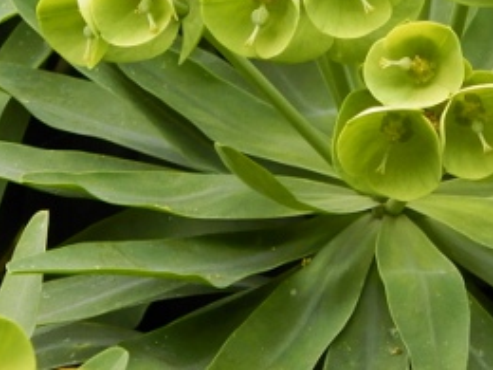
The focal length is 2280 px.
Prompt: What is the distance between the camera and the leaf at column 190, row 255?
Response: About 42 cm.

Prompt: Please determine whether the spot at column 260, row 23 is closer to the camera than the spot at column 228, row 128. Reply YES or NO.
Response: YES

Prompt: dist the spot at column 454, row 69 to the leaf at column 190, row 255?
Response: About 7 cm apart.

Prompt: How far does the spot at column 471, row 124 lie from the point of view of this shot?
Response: Roughly 40 cm.

